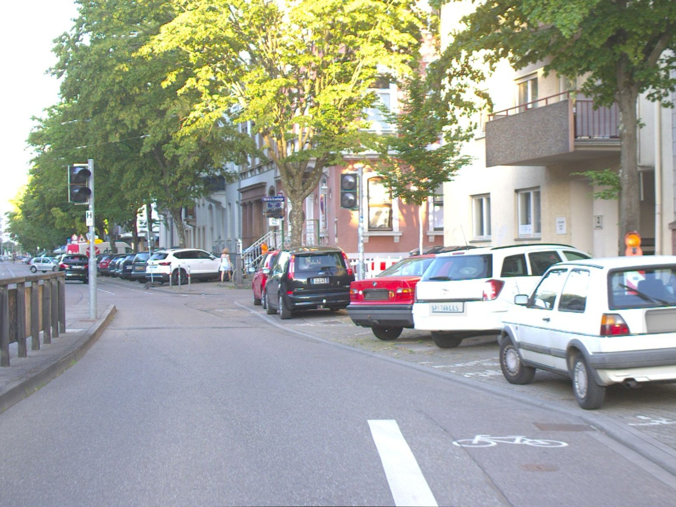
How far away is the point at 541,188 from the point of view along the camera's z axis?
117 feet

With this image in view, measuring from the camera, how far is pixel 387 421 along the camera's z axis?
13289mm

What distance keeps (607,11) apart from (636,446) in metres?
9.39

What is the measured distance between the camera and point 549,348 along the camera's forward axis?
601 inches

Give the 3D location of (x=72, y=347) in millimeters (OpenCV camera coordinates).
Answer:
(-3966, 1396, 21654)

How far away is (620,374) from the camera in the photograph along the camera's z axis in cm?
1340

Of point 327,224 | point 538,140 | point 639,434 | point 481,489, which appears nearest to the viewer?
point 481,489

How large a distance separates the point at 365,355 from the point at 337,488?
12.2 m

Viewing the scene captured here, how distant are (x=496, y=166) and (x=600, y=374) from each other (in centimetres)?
2588

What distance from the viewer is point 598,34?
63.4ft

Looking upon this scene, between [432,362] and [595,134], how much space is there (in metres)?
11.1

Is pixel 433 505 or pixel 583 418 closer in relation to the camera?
pixel 433 505

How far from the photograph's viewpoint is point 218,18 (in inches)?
1534

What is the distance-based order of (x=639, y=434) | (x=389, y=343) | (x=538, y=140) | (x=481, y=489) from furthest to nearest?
1. (x=538, y=140)
2. (x=389, y=343)
3. (x=639, y=434)
4. (x=481, y=489)

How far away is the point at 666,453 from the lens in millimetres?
11017

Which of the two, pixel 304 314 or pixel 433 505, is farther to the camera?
pixel 304 314

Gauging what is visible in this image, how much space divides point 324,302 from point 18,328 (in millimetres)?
14635

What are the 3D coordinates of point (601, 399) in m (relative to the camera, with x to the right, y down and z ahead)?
(2.49, 1.37, 13.69)

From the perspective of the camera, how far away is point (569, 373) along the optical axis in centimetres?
1473

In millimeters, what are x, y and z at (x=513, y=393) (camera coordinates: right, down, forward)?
(1929, 1518, 15869)

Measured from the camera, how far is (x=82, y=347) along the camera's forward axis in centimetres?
2157

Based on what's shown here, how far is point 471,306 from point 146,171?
157 feet

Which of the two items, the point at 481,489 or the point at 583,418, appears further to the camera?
the point at 583,418
